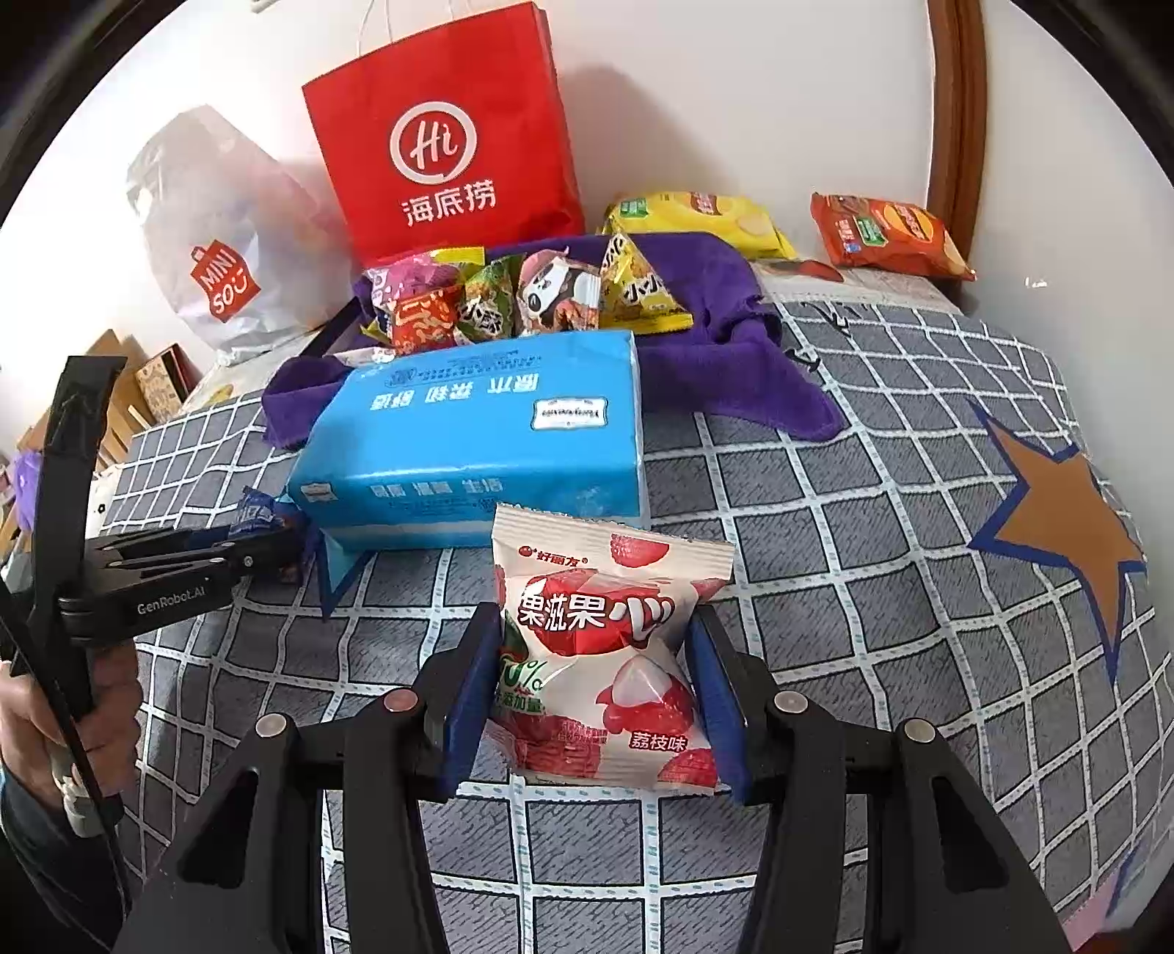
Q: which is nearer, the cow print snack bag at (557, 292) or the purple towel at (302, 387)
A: The cow print snack bag is closest.
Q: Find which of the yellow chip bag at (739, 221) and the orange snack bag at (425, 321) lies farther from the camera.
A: My answer is the yellow chip bag.
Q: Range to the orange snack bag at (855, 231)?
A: It's about 13.7 in away.
